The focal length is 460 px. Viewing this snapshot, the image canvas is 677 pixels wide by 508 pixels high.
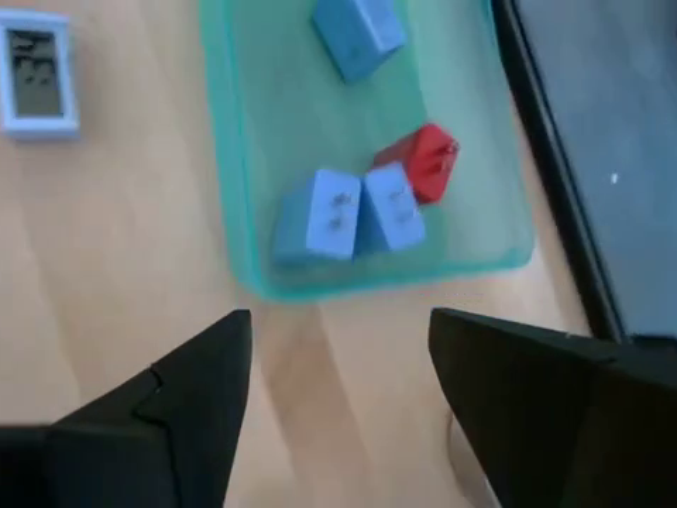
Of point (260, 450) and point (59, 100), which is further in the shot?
point (260, 450)

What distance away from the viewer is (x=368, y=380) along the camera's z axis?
1.003ft

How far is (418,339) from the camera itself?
32.9 cm

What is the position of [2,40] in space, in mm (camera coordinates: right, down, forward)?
(-168, -107, 214)

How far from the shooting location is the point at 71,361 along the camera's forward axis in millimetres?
224

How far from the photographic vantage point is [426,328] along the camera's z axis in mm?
334

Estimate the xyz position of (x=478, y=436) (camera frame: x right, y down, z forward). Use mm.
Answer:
(26, 34, 87)

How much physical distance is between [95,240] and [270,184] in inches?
4.26

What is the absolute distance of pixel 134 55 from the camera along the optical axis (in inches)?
10.17

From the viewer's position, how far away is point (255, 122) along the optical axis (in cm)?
29.0

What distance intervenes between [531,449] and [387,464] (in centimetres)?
25.8

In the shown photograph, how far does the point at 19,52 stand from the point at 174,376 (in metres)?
0.24

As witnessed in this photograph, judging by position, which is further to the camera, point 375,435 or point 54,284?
point 375,435

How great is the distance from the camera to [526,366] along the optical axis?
0.238ft

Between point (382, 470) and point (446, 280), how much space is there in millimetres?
140

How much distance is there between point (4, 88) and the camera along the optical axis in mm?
213

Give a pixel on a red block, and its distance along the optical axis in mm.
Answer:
[426,158], 277 mm

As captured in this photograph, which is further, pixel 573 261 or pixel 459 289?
pixel 573 261
